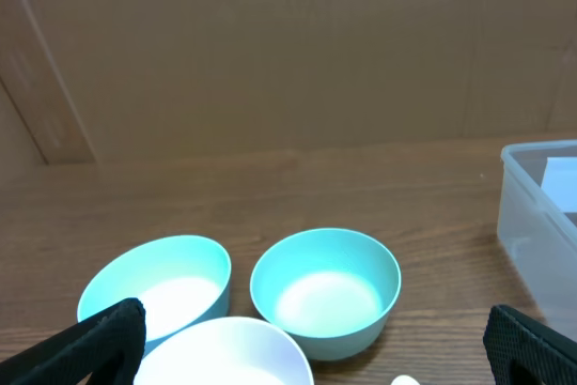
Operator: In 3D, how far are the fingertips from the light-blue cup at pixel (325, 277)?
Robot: The light-blue cup at pixel (325, 277) is 24.2 centimeters away.
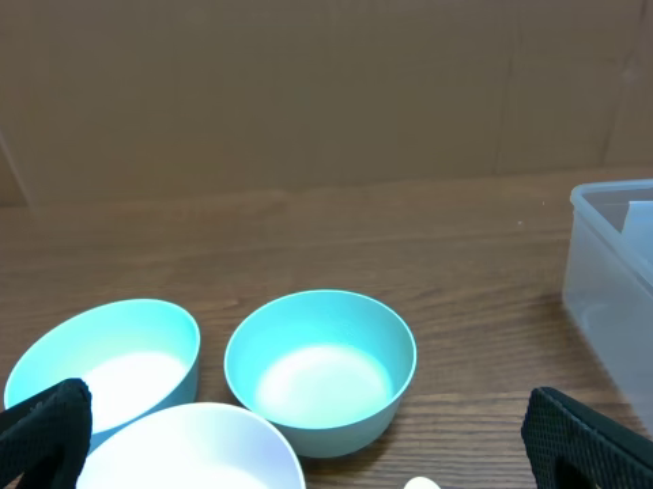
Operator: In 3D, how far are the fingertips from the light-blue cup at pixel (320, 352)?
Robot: The light-blue cup at pixel (320, 352) is 24.1 centimeters away.
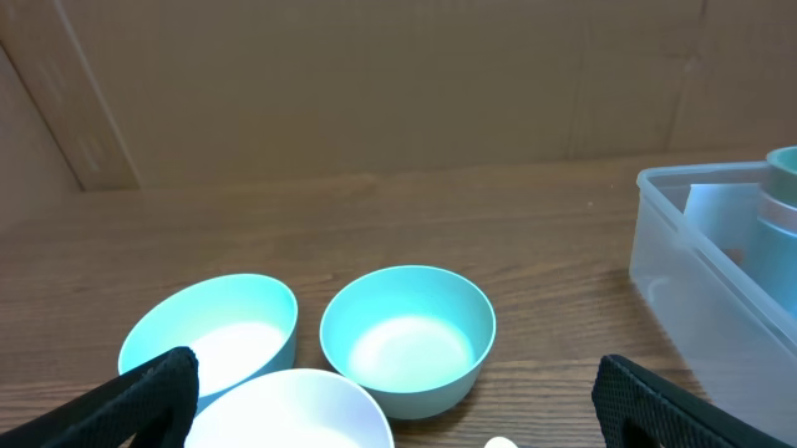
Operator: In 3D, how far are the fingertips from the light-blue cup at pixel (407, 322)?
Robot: The light-blue cup at pixel (407, 322) is 24.1 centimeters away.
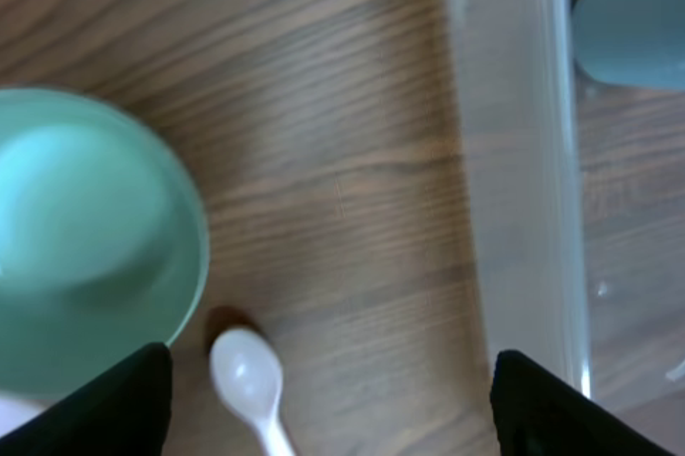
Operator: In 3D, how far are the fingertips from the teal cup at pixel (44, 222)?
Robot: The teal cup at pixel (44, 222) is 18.0 centimeters away.
